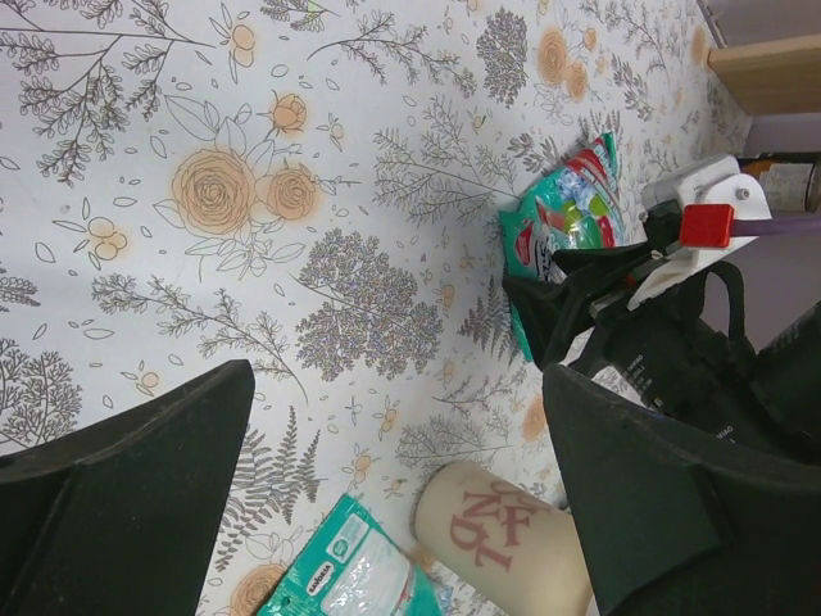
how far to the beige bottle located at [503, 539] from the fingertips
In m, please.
0.234 m
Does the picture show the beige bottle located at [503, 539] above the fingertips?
no
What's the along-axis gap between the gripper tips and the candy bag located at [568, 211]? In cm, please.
24.4 cm
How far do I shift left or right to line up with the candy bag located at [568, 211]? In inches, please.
right: 5.4 in
